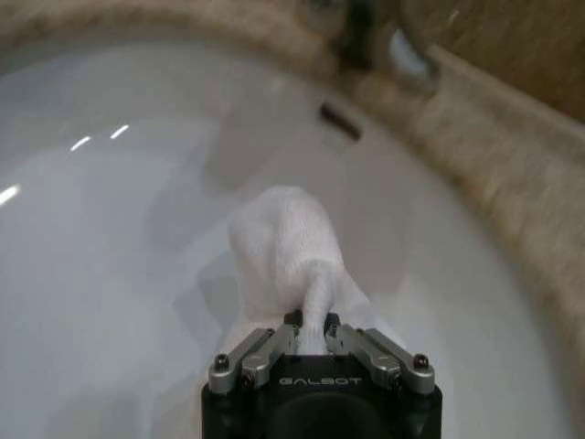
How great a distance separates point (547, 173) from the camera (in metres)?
0.251

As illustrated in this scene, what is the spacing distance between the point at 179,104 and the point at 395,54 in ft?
0.774

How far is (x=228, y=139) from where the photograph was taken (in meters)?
0.358

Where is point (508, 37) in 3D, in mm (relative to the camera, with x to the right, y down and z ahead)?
(205, -133, 284)

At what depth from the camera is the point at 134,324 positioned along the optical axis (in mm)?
256

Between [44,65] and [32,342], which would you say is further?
[44,65]

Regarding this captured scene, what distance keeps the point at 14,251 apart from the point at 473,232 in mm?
391

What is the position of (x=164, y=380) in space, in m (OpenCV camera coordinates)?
(-0.105, 0.094, 0.234)

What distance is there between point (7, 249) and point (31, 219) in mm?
29

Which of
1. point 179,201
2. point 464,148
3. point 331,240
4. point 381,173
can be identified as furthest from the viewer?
point 179,201

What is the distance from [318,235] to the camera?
202 mm

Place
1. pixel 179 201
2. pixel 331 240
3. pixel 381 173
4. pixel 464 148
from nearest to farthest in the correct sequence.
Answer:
pixel 331 240
pixel 464 148
pixel 381 173
pixel 179 201

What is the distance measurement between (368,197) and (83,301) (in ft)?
0.911

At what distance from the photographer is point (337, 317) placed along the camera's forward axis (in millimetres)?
177

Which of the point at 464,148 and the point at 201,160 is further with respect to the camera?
the point at 201,160

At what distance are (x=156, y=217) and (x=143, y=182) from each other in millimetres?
34

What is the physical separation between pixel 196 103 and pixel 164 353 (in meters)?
0.209

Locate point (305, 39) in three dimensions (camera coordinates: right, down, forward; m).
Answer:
(0.010, -0.139, 0.302)

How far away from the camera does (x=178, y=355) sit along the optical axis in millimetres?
253

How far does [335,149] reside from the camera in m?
0.322

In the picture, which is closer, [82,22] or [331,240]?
[331,240]

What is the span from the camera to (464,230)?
23.8cm

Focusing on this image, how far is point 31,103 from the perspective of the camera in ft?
0.913
